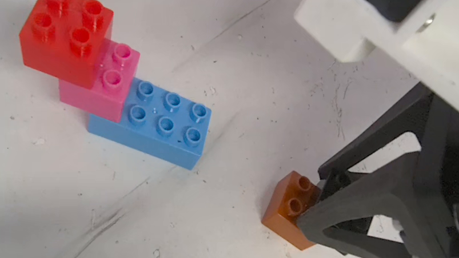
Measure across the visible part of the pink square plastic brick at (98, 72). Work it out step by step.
True size ≈ 3.5 cm
Endpoints: (86, 110), (109, 40)
Size in the image = √((109 − 86)² + (110 − 40)²) = 74 px
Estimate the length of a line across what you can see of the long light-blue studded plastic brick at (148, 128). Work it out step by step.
True size ≈ 3.6 cm
Endpoints: (140, 150), (163, 89)
Size in the image = √((163 − 140)² + (150 − 89)²) = 65 px
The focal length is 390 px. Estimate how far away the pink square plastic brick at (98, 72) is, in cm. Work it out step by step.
Depth = focal length × true size ÷ size in the image = 390 × 3.5 ÷ 74 = 18.4 cm
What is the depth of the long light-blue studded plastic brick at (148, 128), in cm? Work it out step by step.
Depth = focal length × true size ÷ size in the image = 390 × 3.6 ÷ 65 = 21.6 cm
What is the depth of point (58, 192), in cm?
20.0
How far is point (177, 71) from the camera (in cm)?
25.5
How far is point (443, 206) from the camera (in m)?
0.133
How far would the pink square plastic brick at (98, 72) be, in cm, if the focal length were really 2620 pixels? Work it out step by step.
Depth = focal length × true size ÷ size in the image = 2620 × 3.5 ÷ 74 = 123.9 cm
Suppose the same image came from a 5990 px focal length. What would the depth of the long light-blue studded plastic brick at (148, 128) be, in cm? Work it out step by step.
Depth = focal length × true size ÷ size in the image = 5990 × 3.6 ÷ 65 = 331.8 cm
